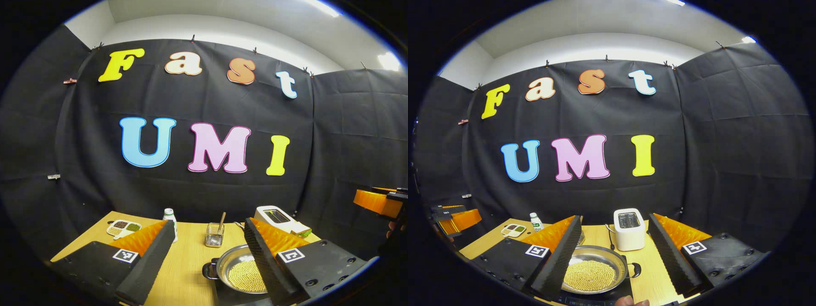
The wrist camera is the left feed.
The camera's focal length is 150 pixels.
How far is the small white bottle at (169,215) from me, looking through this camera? It's 527 mm away.
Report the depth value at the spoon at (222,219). The depth is 594 mm.
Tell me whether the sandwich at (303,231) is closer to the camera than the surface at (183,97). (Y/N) Y
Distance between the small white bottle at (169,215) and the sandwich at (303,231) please roughly 622 mm
